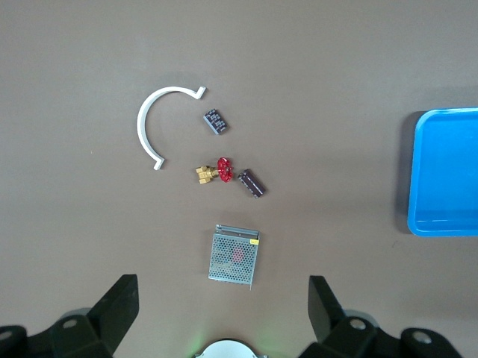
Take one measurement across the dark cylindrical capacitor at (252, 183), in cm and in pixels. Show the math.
Physical size ≈ 6.6 cm
Endpoints: (242, 171), (261, 195)
Size in pixels = sqrt((261 - 242)^2 + (195 - 171)^2) = 31 px
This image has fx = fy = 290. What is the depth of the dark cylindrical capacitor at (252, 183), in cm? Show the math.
Depth = focal length * physical size / size in pixels = 290 * 6.6 / 31 = 61.7 cm
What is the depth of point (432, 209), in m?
0.62
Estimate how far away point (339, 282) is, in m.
0.67
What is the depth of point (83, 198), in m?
0.66
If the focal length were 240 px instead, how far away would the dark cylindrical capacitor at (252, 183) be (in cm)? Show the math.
Depth = focal length * physical size / size in pixels = 240 * 6.6 / 31 = 51.1 cm
